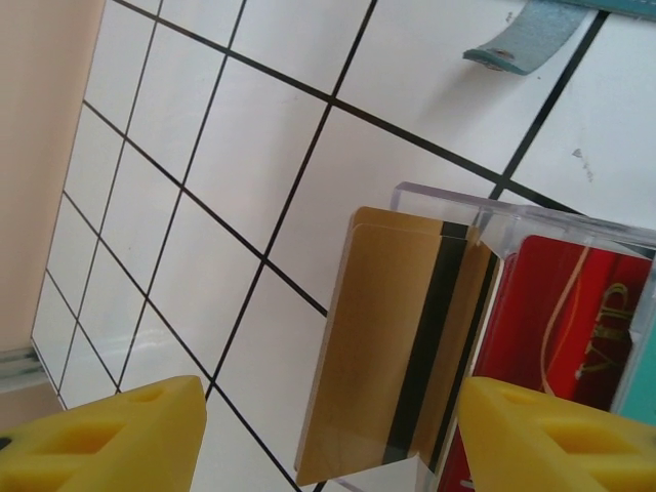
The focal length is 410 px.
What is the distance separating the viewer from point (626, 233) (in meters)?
0.14

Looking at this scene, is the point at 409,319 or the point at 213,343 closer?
the point at 409,319

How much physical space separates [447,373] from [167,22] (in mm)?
321

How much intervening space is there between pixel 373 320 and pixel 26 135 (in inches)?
18.06

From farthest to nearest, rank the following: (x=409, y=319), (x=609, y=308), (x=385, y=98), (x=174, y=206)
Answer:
1. (x=174, y=206)
2. (x=385, y=98)
3. (x=409, y=319)
4. (x=609, y=308)

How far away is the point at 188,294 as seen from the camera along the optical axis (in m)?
0.29

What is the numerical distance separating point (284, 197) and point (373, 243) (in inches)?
5.10

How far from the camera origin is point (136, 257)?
338mm

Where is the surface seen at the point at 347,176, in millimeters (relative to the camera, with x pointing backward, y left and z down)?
(-208, -11, -37)

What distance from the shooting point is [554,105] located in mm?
151

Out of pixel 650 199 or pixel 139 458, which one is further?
pixel 650 199

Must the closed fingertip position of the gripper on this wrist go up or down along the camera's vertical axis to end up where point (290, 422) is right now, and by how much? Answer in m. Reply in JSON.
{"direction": "down", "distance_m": 0.067}

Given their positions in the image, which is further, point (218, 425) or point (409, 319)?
point (218, 425)

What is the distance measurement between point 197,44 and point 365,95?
15.6 centimetres

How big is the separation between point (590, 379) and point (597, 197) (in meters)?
0.07

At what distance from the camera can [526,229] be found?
10.7 centimetres

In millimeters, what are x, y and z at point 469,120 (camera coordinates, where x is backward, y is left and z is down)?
(-170, -61, -54)

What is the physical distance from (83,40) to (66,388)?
360 millimetres

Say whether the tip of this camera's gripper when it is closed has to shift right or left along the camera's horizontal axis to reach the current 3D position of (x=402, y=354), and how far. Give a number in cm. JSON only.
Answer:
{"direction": "right", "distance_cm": 2.3}

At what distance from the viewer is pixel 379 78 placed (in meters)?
0.20

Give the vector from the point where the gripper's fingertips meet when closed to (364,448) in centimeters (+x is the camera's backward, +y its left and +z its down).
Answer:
(-4.1, -1.1, 3.3)

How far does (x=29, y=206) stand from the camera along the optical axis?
17.79 inches

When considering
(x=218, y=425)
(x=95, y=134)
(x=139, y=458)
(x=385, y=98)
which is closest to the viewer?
(x=139, y=458)

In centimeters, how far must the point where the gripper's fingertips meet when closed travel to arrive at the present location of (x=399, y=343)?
4.2

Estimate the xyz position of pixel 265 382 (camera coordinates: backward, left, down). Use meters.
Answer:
(-0.246, 0.036, 0.082)

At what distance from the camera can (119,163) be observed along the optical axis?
35.6cm

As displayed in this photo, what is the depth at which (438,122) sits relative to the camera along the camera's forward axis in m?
0.18
